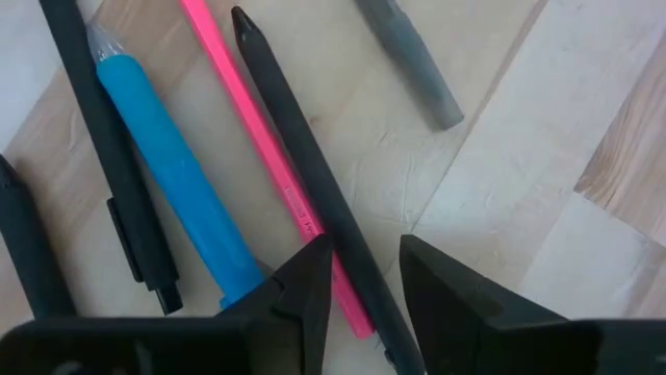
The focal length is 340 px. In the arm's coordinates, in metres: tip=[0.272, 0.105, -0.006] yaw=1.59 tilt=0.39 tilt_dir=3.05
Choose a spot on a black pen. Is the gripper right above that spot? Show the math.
Black pen: at (311, 177)
Spot straight below the gripper: (364, 245)
Error right in the image ≈ -0.018 m
Error up in the image ≈ 0.023 m
Image right, in the arm's axes = (cos(yaw), sin(yaw)) = (cos(1.59), sin(1.59)) = (-0.019, 1.000)
Image up, in the arm's axes = (-sin(yaw), cos(yaw)) = (-1.000, -0.019)
Move = error right * image right + error up * image up = -0.018 * (-0.019, 1.000) + 0.023 * (-1.000, -0.019) = (-0.023, -0.018) m
Target = tip + move = (0.272, 0.105) + (-0.023, -0.018) = (0.249, 0.087) m
Length of the move = sqrt((-0.023)^2 + (-0.018)^2) = 0.029 m
Lined up (within 0.02 m)? 0.029 >= 0.02, so no
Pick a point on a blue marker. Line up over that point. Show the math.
Blue marker: at (173, 167)
Spot straight below the gripper: (364, 245)
Error right in the image ≈ -0.062 m
Error up in the image ≈ 0.026 m
Image right, in the arm's axes = (cos(yaw), sin(yaw)) = (cos(1.59), sin(1.59)) = (-0.019, 1.000)
Image up, in the arm's axes = (-sin(yaw), cos(yaw)) = (-1.000, -0.019)
Move = error right * image right + error up * image up = -0.062 * (-0.019, 1.000) + 0.026 * (-1.000, -0.019) = (-0.025, -0.062) m
Target = tip + move = (0.272, 0.105) + (-0.025, -0.062) = (0.247, 0.043) m
Length of the move = sqrt((-0.025)^2 + (-0.062)^2) = 0.067 m
Lined up before the move (within 0.02 m)? 0.067 >= 0.02, so no
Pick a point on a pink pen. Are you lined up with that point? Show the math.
Pink pen: at (265, 156)
Spot straight below the gripper: (364, 245)
Error right in the image ≈ -0.032 m
Error up in the image ≈ 0.031 m
Image right, in the arm's axes = (cos(yaw), sin(yaw)) = (cos(1.59), sin(1.59)) = (-0.019, 1.000)
Image up, in the arm's axes = (-sin(yaw), cos(yaw)) = (-1.000, -0.019)
Move = error right * image right + error up * image up = -0.032 * (-0.019, 1.000) + 0.031 * (-1.000, -0.019) = (-0.030, -0.033) m
Target = tip + move = (0.272, 0.105) + (-0.030, -0.033) = (0.242, 0.072) m
Length of the move = sqrt((-0.030)^2 + (-0.033)^2) = 0.045 m
Lined up (within 0.02 m)? 0.045 >= 0.02, so no
